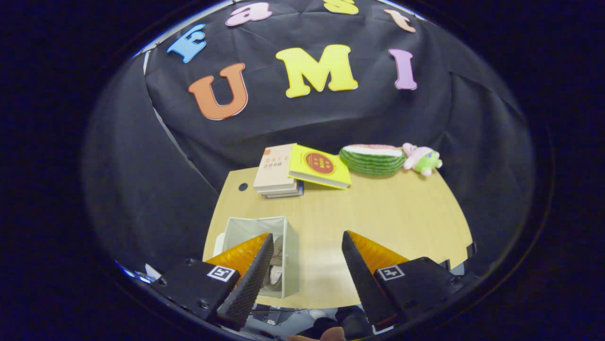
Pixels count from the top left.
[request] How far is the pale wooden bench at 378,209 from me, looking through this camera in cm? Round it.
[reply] 54cm.
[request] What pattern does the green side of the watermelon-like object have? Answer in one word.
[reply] Striped
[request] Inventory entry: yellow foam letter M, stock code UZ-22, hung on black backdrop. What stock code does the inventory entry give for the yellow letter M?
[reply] Stock code UZ-22
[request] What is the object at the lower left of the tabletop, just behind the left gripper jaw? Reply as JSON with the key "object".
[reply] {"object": "open storage box"}
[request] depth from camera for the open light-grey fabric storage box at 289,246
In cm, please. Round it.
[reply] 37cm.
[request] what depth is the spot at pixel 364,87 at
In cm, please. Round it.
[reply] 62cm.
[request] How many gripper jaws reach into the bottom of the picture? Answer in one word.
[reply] Two
